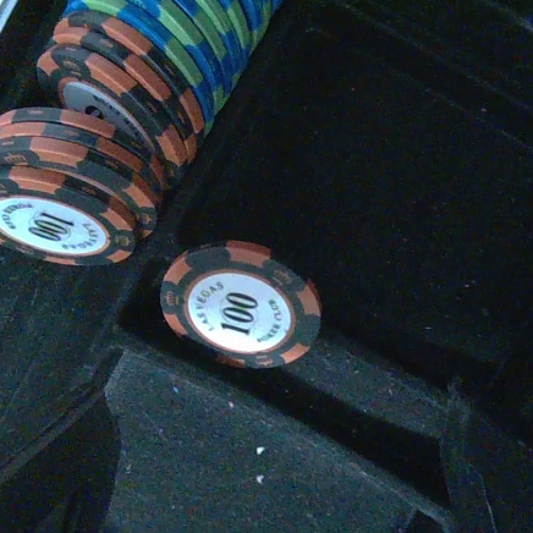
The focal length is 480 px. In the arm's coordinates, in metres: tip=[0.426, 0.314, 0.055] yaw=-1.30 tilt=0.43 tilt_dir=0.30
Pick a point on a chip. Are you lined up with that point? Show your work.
Chip: at (229, 297)
Spot straight below the gripper: (279, 371)
Error right in the image ≈ -0.012 m
Error up in the image ≈ 0.019 m
Image right, in the arm's axes = (cos(yaw), sin(yaw)) = (cos(-1.30), sin(-1.30)) = (0.267, -0.964)
Image up, in the arm's axes = (-sin(yaw), cos(yaw)) = (0.964, 0.267)
Move = error right × image right + error up × image up = -0.012 × (0.267, -0.964) + 0.019 × (0.964, 0.267) = (0.015, 0.017) m
Target = tip + move = (0.426, 0.314) + (0.015, 0.017) = (0.441, 0.331) m
Distance to move = √(0.015² + 0.017²) = 0.023 m
Lined up (within 0.02 m)? 0.023 ≥ 0.02, so no
